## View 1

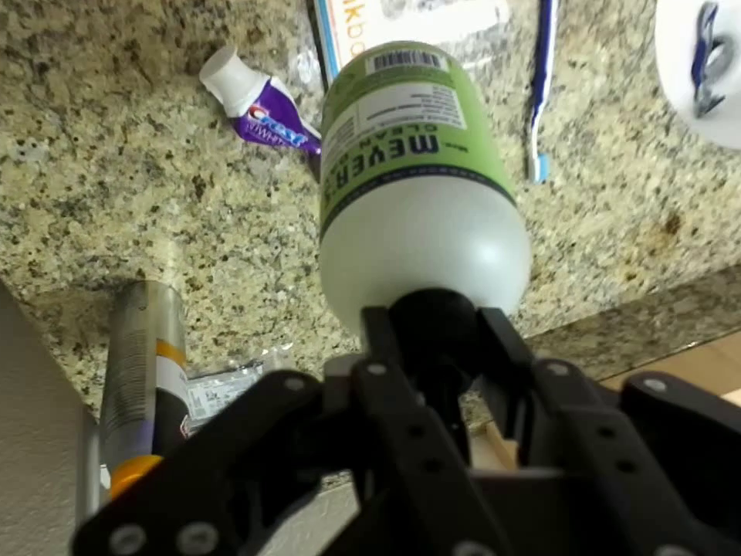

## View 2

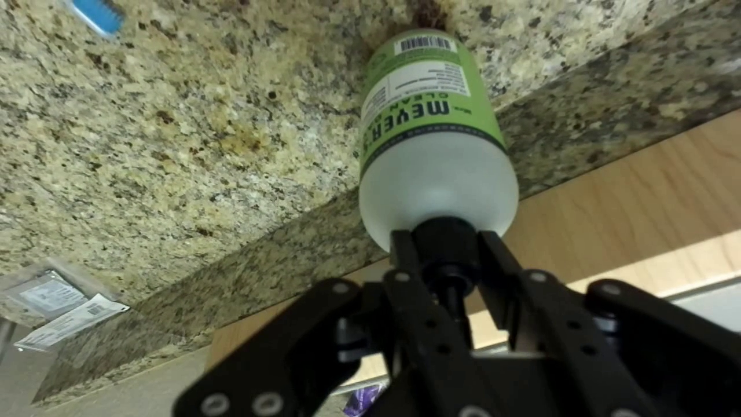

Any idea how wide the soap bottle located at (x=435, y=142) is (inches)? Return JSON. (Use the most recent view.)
{"value_in": 2.3}

